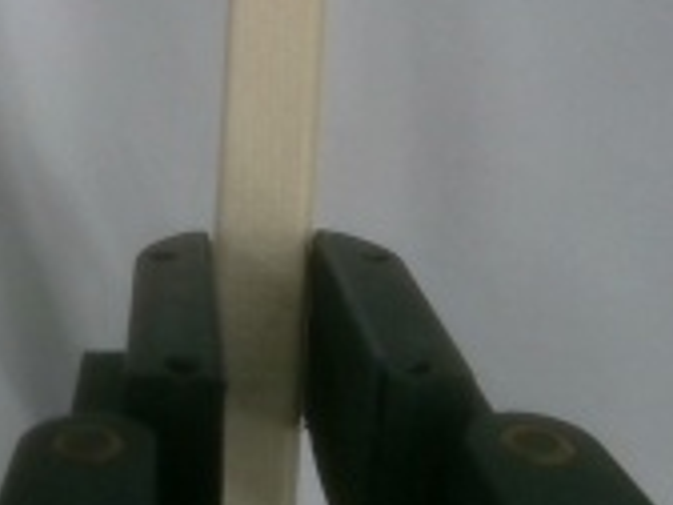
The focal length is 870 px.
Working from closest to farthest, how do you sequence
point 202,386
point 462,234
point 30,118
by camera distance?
1. point 202,386
2. point 30,118
3. point 462,234

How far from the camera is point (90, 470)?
0.064m

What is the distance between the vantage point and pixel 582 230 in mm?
178

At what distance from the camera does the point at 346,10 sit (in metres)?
0.162

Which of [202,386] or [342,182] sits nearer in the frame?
[202,386]

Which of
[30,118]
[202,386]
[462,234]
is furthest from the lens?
[462,234]

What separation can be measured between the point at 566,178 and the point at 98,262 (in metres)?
0.091

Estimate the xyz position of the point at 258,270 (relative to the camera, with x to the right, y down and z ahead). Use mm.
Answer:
(-8, 2, 91)

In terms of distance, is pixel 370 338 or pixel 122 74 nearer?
pixel 370 338

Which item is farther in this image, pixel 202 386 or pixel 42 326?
pixel 42 326

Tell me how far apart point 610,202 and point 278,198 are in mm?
105

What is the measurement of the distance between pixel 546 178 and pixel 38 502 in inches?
5.28

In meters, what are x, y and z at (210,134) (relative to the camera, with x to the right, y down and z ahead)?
(-0.024, -0.022, 0.161)

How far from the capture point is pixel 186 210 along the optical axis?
0.532ft

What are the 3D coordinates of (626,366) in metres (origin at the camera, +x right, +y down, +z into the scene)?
(0.056, 0.023, 0.185)

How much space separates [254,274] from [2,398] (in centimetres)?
9.2

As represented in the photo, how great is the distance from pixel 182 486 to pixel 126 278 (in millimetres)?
95

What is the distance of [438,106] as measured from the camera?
16.9 centimetres

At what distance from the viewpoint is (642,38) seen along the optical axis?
17.5 centimetres

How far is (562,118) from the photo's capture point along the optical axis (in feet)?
0.571

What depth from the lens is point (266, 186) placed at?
91 millimetres

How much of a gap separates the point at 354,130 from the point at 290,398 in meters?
0.083

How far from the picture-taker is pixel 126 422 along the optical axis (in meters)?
0.070
